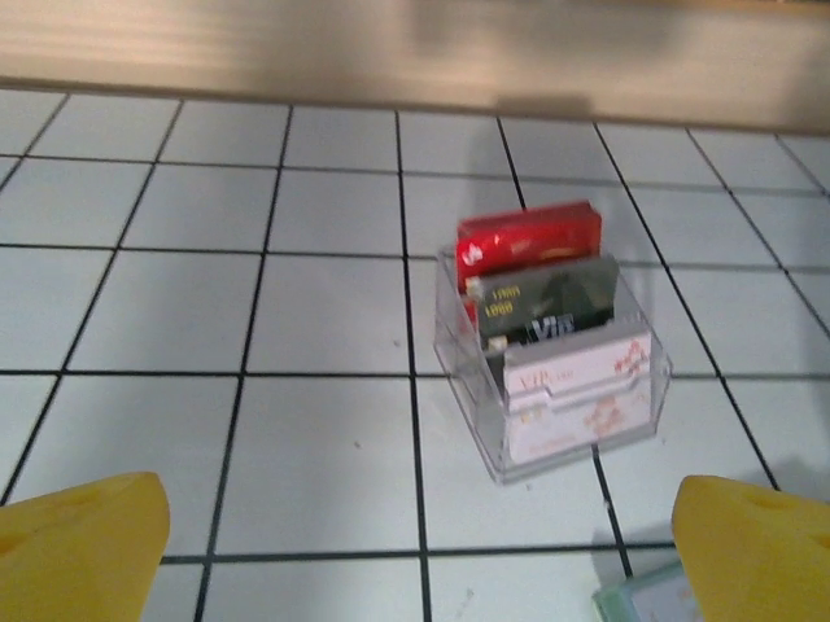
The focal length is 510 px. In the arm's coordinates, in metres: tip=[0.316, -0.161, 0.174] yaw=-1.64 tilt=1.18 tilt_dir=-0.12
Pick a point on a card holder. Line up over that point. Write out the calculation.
Card holder: at (577, 412)
Where the gripper would land: below the image
Offset right in the image ≈ 0.101 m
Offset up in the image ≈ 0.103 m
Image right, in the arm's axes = (cos(yaw), sin(yaw)) = (cos(-1.64), sin(-1.64)) = (-0.069, -0.998)
Image up, in the arm's axes = (-sin(yaw), cos(yaw)) = (0.998, -0.069)
Move = offset right · image right + offset up · image up = 0.101 · (-0.069, -0.998) + 0.103 · (0.998, -0.069) = (0.096, -0.108) m
Target = tip + move = (0.316, -0.161) + (0.096, -0.108) = (0.412, -0.269) m
Distance to move = √(0.096² + (-0.108)²) = 0.144 m
Already lined up (within 0.02 m)? 0.144 ≥ 0.02, so no
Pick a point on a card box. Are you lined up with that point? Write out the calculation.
Card box: at (551, 357)
Where the gripper would land: below the image
Offset right in the image ≈ 0.081 m
Offset up in the image ≈ 0.119 m
Image right, in the arm's axes = (cos(yaw), sin(yaw)) = (cos(-1.64), sin(-1.64)) = (-0.069, -0.998)
Image up, in the arm's axes = (-sin(yaw), cos(yaw)) = (0.998, -0.069)
Move = offset right · image right + offset up · image up = 0.081 · (-0.069, -0.998) + 0.119 · (0.998, -0.069) = (0.113, -0.089) m
Target = tip + move = (0.316, -0.161) + (0.113, -0.089) = (0.429, -0.250) m
Distance to move = √(0.113² + (-0.089)²) = 0.144 m
Lined up (within 0.02 m)? 0.144 ≥ 0.02, so no
